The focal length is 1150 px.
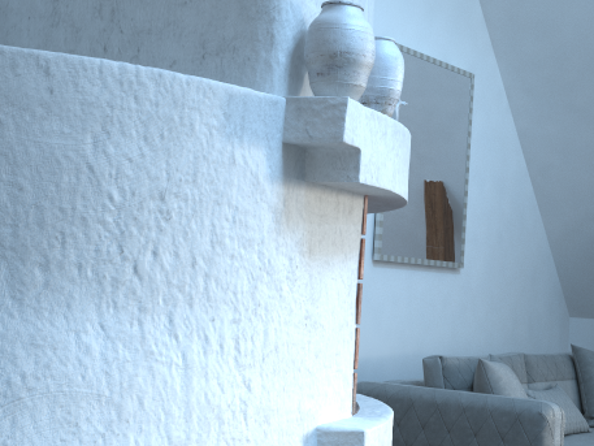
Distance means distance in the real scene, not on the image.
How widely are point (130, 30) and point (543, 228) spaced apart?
4925 mm

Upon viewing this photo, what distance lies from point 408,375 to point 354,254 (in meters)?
2.99

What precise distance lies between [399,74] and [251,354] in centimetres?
99

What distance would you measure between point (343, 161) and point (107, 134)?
2.41 feet

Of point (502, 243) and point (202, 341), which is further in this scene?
point (502, 243)

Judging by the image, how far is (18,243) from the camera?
2769 millimetres

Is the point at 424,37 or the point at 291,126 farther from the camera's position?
the point at 424,37

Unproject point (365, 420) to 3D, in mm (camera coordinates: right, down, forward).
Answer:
(217, 622, 3606)

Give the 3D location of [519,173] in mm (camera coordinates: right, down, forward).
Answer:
(1477, -328, 7593)

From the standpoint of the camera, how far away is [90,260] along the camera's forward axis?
2.84m

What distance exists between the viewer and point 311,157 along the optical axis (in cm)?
334

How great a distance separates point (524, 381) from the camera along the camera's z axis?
6213 mm

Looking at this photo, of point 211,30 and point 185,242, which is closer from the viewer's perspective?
point 185,242

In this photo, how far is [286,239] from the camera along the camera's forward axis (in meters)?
3.28

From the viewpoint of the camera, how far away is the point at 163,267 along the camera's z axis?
9.67 feet

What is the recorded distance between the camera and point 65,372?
273cm

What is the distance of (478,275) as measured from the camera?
717 centimetres

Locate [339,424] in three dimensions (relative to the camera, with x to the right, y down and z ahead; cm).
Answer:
(13, 61, 348)

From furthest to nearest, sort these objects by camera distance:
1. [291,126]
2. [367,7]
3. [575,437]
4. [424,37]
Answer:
1. [424,37]
2. [575,437]
3. [367,7]
4. [291,126]

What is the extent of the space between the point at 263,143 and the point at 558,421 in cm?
252

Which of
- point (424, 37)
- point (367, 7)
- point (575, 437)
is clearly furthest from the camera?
point (424, 37)

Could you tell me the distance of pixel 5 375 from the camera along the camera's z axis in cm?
266

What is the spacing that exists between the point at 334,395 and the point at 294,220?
61cm
